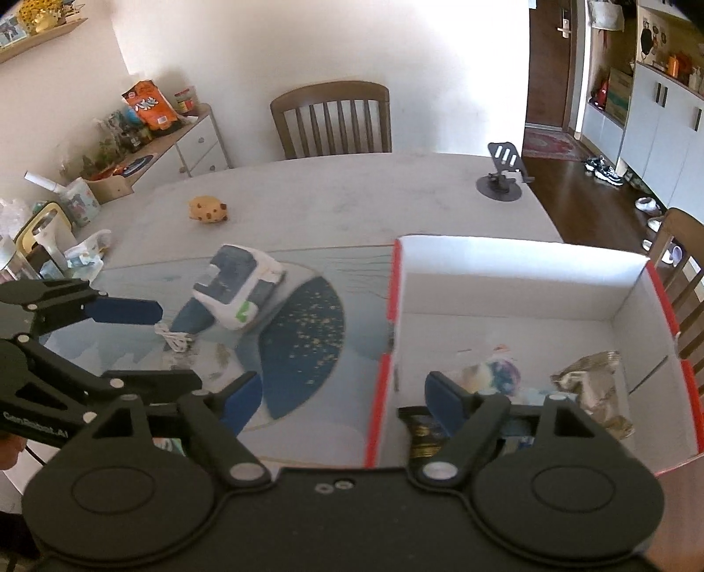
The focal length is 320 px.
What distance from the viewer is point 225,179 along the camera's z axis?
0.672m

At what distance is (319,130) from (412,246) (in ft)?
3.656

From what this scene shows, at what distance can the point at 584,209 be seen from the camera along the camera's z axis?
1.566m

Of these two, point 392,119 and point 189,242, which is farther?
point 392,119

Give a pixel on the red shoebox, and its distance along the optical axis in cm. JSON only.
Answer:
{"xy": [379, 396], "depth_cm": 20.3}

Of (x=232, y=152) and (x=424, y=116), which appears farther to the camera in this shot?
(x=232, y=152)

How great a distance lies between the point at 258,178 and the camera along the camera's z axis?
640 mm

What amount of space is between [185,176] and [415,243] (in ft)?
3.491

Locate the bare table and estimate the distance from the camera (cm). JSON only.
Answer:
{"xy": [352, 198], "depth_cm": 53.7}

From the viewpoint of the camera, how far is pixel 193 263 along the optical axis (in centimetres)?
49.8

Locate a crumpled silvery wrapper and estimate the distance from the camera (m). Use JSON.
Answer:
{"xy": [594, 387], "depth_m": 0.225}

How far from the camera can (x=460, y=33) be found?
32.35 inches

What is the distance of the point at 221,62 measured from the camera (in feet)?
3.195

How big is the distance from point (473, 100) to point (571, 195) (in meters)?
1.157

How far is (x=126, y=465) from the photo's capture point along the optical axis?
0.048m

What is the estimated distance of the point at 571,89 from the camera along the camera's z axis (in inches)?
74.85

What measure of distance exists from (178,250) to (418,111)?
1046 millimetres

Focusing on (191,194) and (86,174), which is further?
(86,174)

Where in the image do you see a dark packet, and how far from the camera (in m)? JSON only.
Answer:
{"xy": [423, 436], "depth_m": 0.249}

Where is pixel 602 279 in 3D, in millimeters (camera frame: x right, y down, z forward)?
(272, -23, 267)

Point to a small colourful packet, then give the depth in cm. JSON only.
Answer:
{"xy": [497, 370], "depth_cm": 26.0}

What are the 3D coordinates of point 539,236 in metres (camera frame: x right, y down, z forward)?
(0.291, -0.095, 0.422)
